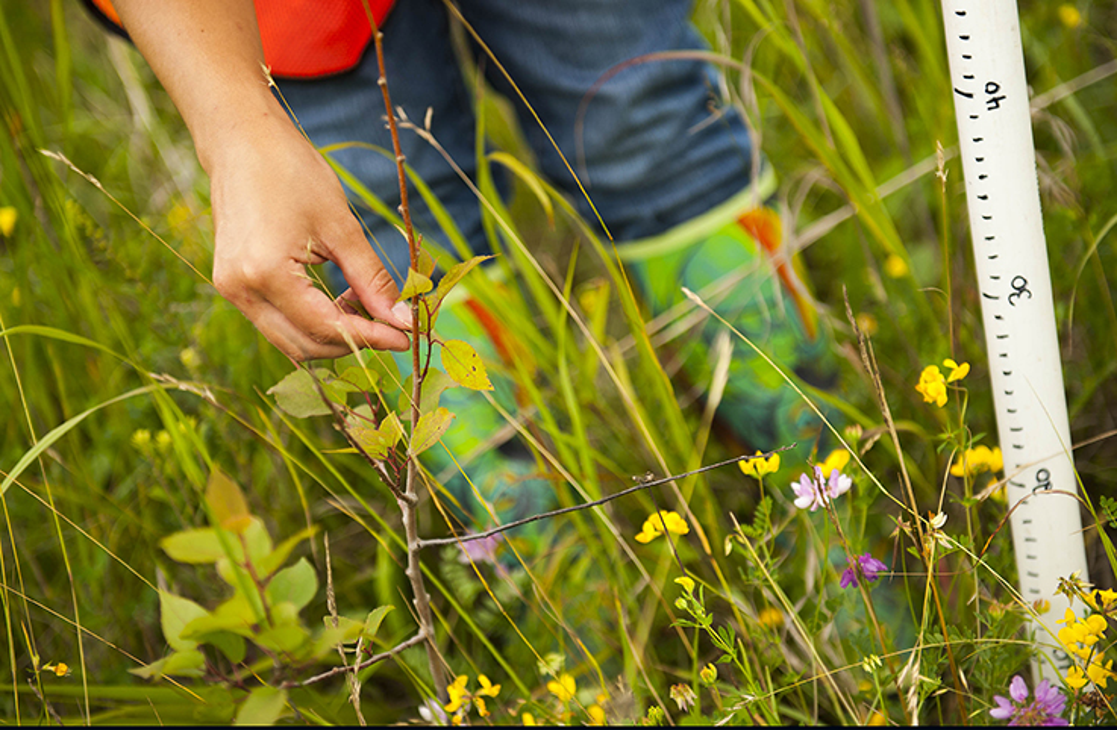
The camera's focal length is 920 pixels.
**Question:** Give me a length estimate for the branch @ column 597, row 502. Use centimeters. Return JSON.
**Answer:** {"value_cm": 22.6}

**Question:** What's the spatial distance between the branch @ column 597, row 502 and the green leaf @ column 223, row 621? Use centimeters. Return JSON.
**Answer:** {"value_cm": 21.5}

